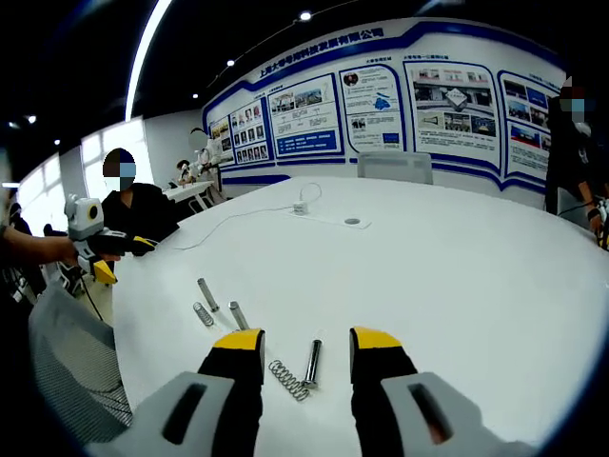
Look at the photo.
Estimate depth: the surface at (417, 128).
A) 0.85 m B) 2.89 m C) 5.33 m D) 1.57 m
D
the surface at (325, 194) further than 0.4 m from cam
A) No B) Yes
B
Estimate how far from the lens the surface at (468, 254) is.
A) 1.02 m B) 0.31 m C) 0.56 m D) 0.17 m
B
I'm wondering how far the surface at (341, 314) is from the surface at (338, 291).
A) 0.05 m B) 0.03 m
A
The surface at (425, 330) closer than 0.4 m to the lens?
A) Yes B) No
A
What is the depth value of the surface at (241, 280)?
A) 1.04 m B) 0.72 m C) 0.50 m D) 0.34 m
D
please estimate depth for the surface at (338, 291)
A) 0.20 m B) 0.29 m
B
